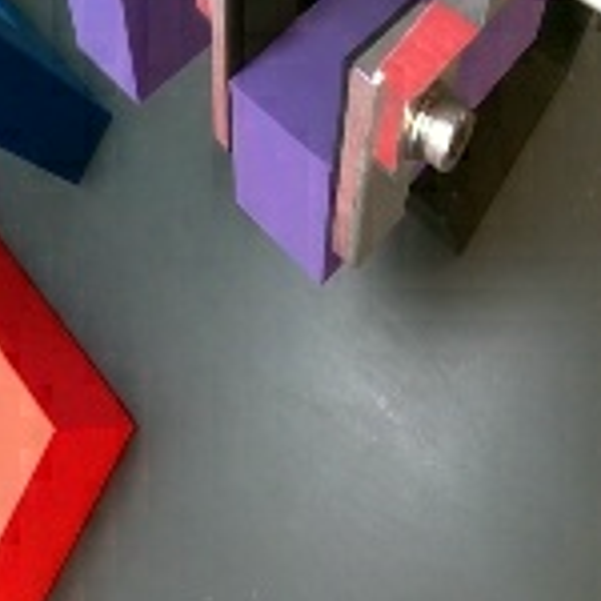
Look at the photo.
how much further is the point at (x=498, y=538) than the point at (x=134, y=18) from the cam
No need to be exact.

4 cm.

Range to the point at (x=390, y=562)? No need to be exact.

22 cm.

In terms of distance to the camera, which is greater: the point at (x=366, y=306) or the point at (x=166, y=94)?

The point at (x=166, y=94).

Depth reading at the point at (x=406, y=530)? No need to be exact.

22 cm.

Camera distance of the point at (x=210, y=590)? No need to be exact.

25 cm.

